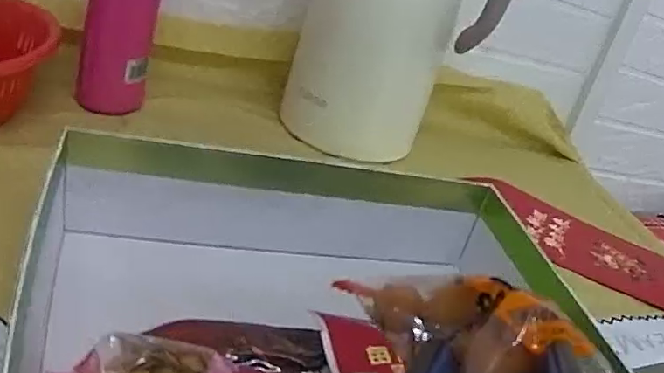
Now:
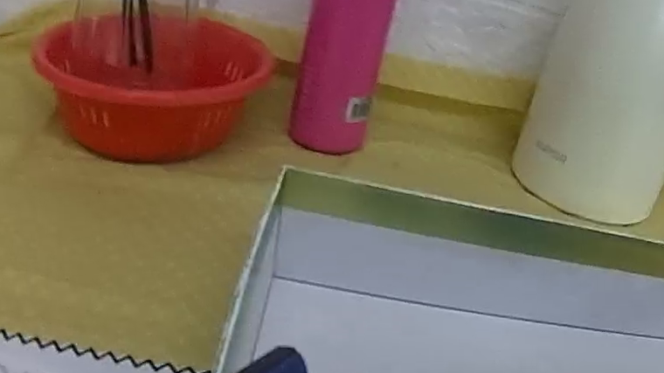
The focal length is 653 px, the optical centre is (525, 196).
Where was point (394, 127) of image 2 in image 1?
[171, 84]
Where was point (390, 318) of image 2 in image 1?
[166, 258]
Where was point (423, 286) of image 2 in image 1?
[192, 227]
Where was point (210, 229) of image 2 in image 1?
[9, 193]
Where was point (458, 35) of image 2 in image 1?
out of view
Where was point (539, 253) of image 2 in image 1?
[291, 189]
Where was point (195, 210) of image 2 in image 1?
out of view
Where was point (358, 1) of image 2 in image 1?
out of view
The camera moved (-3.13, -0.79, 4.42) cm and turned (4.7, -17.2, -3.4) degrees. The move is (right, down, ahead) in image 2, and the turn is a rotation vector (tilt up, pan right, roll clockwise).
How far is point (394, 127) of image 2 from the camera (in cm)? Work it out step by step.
Same point in image 1: (171, 84)
Lens distortion: too large to triangulate
Depth by eye: about 54.7 cm
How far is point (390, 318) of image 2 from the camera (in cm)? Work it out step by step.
Same point in image 1: (166, 258)
Lens distortion: too large to triangulate
Depth by eye: about 33.6 cm
